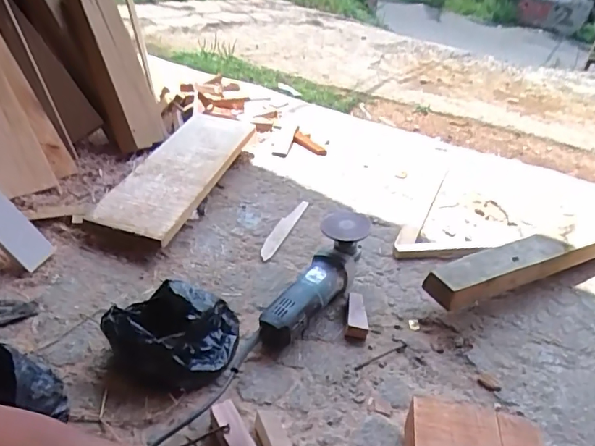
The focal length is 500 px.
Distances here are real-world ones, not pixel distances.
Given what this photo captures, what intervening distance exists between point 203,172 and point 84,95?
353 millimetres

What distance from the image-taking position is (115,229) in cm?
90.5

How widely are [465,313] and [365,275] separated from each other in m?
0.187

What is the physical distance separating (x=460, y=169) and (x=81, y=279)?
965mm

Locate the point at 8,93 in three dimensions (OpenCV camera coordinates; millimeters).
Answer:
(-587, -262, 995)

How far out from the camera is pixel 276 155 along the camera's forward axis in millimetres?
1309

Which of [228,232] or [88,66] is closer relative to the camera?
[228,232]

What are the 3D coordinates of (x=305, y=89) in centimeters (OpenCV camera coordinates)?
(3.0, -54.6, 204.0)

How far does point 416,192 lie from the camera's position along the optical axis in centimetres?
126.5

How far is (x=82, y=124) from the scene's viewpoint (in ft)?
3.734

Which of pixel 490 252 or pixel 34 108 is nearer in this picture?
pixel 490 252

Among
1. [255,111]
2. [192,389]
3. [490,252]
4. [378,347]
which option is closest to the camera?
[192,389]

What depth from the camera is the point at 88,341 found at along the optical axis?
722mm

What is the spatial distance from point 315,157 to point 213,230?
396mm

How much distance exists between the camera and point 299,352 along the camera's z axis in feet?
2.475

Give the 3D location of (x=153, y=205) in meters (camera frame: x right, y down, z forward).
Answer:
(-0.279, -0.034, 0.954)

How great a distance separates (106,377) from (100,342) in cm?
6.9

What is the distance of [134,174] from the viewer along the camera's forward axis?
1026mm

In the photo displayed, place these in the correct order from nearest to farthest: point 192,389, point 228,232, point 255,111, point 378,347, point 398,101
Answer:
1. point 192,389
2. point 378,347
3. point 228,232
4. point 255,111
5. point 398,101

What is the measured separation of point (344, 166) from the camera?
126.2 cm

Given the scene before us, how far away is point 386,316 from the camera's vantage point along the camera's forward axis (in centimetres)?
85.0

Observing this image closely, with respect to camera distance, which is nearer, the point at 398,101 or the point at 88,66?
the point at 88,66

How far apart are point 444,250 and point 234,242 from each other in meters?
0.419
